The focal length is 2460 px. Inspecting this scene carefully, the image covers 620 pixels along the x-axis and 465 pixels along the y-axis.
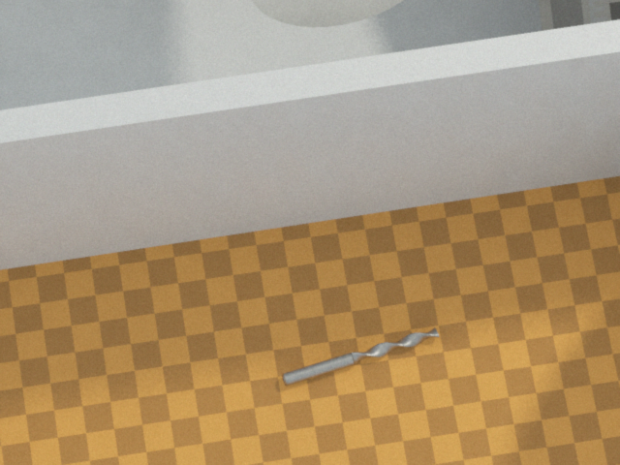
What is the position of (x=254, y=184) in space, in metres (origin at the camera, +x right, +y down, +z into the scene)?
(-0.019, -0.016, 0.817)

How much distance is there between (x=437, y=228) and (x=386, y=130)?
8.5 cm

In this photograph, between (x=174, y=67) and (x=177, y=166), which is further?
(x=174, y=67)

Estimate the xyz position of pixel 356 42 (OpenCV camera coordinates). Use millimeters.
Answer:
(17, -69, 884)

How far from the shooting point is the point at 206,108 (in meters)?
0.749

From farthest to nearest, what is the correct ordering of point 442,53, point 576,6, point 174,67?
point 174,67 → point 576,6 → point 442,53

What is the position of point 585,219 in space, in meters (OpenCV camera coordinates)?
(0.097, -0.005, 0.868)

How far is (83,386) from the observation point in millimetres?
844

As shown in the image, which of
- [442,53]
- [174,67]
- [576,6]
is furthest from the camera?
[174,67]

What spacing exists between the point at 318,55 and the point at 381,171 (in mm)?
73

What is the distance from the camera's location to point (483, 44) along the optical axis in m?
0.758

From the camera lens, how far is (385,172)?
82.8 cm

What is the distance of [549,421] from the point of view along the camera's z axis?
0.844 metres

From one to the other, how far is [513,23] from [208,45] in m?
0.111

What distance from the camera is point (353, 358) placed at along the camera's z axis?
2.772 ft

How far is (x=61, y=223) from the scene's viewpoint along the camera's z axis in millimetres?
821

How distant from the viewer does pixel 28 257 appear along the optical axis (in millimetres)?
848

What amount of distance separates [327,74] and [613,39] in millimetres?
89

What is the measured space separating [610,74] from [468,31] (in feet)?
0.392

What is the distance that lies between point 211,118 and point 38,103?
137mm

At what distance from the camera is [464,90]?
76.8 cm

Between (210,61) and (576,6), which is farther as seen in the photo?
(210,61)
